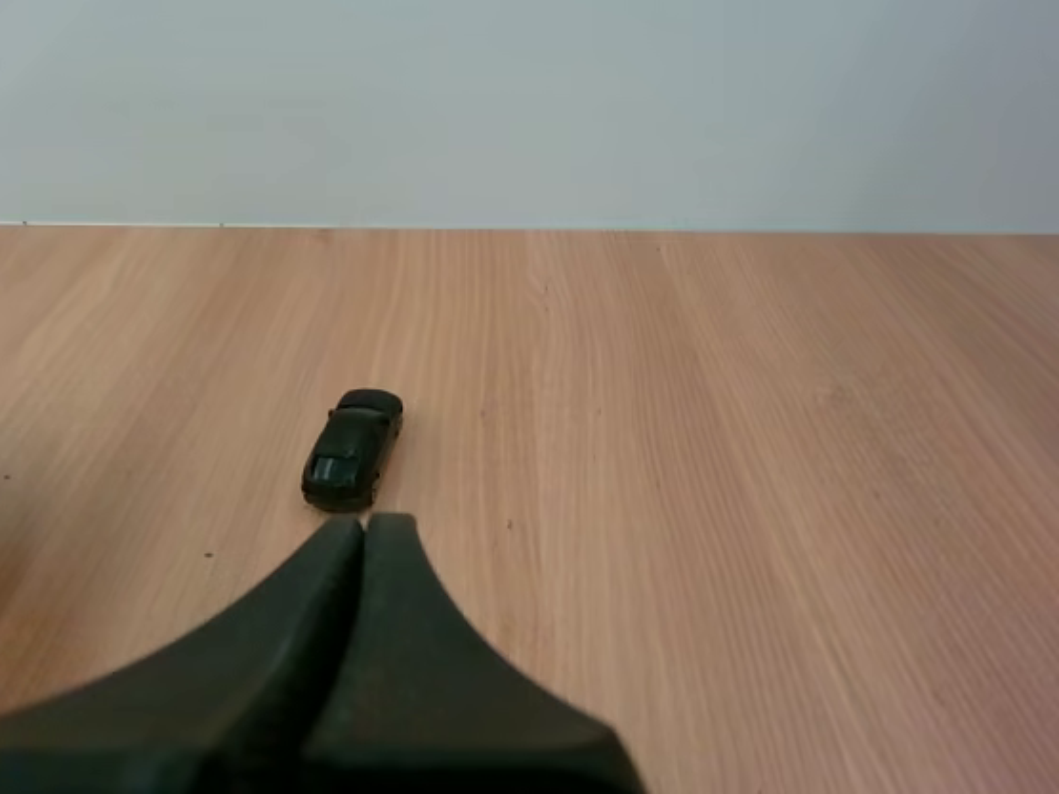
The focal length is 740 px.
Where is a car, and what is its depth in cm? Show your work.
Position in the image: (350, 447)
Edge pixels: (319, 438), (387, 463)
Size in pixels = √((387 − 319)² + (463 − 438)²) = 72 px
True size ≈ 2.9 cm
Depth = focal length × true size ÷ size in pixels = 740 × 2.9 ÷ 72 = 29.8 cm
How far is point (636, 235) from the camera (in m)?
0.47
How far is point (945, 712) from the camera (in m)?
0.22
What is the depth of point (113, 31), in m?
0.42
